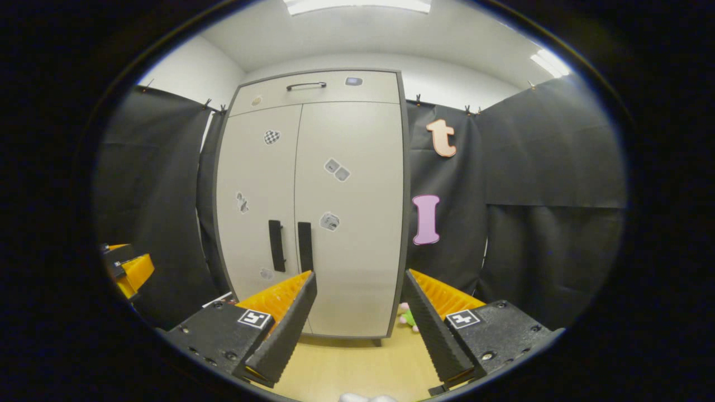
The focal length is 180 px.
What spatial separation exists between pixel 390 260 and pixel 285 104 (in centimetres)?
54.4

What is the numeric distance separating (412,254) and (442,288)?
91.7cm

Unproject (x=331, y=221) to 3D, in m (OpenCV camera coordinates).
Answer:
(-0.063, 0.042, 0.409)

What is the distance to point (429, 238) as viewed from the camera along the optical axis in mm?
940

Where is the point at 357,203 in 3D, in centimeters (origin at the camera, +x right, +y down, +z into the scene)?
(-0.3, -0.5, 40.6)

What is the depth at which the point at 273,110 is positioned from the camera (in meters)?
0.383

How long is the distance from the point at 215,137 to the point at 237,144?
0.863m

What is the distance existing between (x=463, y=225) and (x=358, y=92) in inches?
37.84

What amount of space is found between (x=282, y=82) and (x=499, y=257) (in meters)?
1.388

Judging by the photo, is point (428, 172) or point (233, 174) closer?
point (233, 174)

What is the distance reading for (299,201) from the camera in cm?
40.4

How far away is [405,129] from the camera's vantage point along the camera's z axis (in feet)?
1.285

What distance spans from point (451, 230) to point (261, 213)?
964mm

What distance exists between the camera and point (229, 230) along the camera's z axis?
0.395 m

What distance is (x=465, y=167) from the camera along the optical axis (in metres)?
0.916

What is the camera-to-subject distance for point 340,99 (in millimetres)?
389

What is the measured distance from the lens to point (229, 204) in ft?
1.288

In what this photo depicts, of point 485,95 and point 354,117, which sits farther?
point 485,95

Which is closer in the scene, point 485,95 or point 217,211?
point 217,211

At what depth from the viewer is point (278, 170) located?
398 mm

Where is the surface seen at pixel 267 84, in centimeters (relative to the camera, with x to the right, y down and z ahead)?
(-28.2, -42.5, 37.7)
